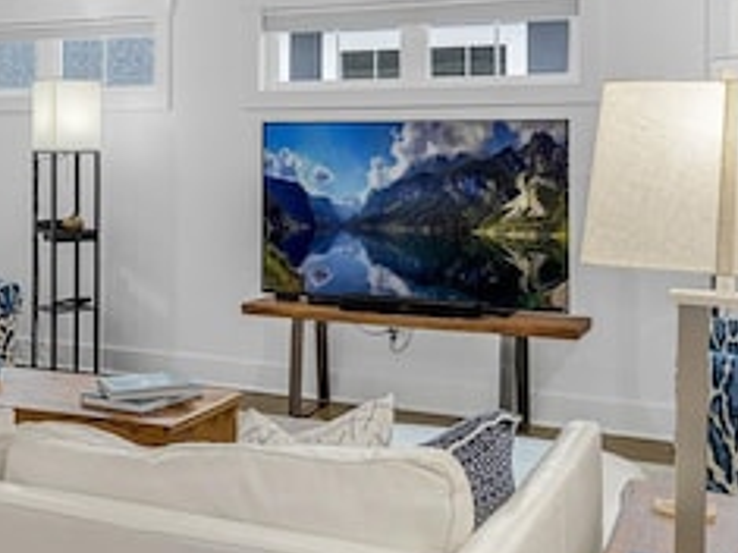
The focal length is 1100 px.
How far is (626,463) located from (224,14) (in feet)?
9.53

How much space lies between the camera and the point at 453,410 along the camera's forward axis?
5.35 m

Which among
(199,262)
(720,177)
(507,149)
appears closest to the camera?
(720,177)

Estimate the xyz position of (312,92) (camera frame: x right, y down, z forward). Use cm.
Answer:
(-29, -93, 547)

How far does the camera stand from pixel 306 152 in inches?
205

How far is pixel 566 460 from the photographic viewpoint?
2.16 metres

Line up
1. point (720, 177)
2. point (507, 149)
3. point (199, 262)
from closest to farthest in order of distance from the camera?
point (720, 177)
point (507, 149)
point (199, 262)

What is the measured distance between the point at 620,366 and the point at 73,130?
9.38ft

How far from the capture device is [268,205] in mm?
5303

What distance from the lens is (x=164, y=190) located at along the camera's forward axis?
5842 mm

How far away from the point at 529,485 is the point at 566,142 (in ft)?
10.0

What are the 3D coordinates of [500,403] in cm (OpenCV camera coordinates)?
(58, 56, 518)

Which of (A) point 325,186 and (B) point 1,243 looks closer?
(A) point 325,186

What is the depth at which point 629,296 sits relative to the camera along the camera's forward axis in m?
5.00

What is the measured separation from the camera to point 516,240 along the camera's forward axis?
488 centimetres

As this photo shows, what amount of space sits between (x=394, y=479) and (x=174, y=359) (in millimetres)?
4348

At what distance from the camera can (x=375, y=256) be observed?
16.7ft

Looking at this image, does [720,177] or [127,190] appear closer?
[720,177]

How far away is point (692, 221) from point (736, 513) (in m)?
0.82

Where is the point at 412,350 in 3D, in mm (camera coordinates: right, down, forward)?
(197, 341, 5421)

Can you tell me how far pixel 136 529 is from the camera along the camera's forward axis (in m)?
1.70

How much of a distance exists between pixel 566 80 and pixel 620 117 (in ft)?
11.6
